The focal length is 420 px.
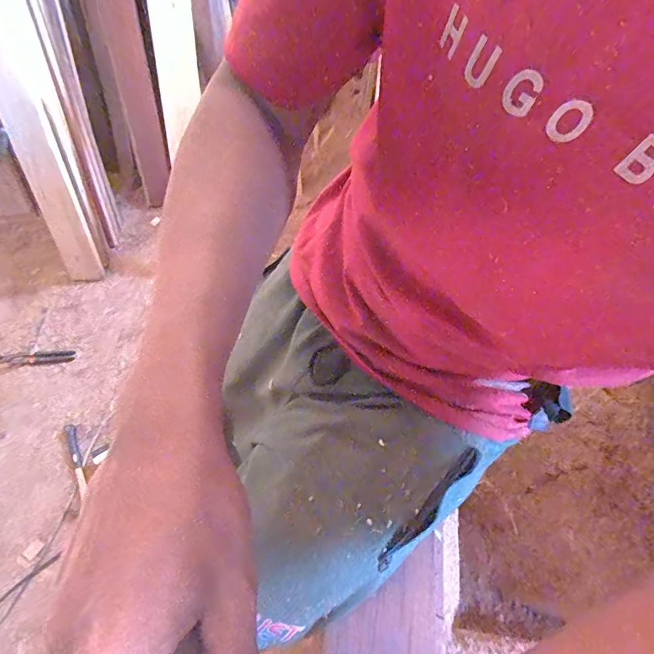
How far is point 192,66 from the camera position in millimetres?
1316

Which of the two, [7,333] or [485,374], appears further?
[7,333]

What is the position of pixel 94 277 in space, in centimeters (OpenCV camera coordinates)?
(-87.0, -18.2, 154.2)

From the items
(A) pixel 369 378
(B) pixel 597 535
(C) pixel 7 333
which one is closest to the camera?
(A) pixel 369 378

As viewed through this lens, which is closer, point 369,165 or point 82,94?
point 369,165

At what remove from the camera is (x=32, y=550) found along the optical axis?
1.102 m

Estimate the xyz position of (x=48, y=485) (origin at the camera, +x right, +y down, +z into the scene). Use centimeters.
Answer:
(-81.5, 46.6, 117.2)

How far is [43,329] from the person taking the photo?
4.579ft

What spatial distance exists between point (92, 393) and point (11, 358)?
0.308m

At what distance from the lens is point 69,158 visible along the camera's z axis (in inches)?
55.20

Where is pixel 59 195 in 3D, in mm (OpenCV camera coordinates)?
(-907, -441, 1409)

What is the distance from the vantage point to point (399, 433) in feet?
1.218

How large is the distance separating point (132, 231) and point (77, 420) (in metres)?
0.767

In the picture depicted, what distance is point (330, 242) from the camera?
0.434 metres

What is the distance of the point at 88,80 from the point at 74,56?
8.6 centimetres

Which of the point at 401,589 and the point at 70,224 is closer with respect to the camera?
the point at 401,589

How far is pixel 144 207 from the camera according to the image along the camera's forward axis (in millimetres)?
1756

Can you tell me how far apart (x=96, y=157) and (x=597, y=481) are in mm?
1752

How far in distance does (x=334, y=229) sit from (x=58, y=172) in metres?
1.368

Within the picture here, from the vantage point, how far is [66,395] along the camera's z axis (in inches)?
50.64

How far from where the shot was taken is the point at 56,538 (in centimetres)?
111.3

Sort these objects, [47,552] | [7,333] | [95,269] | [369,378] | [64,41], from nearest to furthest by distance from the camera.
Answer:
[369,378], [47,552], [64,41], [7,333], [95,269]

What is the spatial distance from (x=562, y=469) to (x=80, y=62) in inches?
68.56
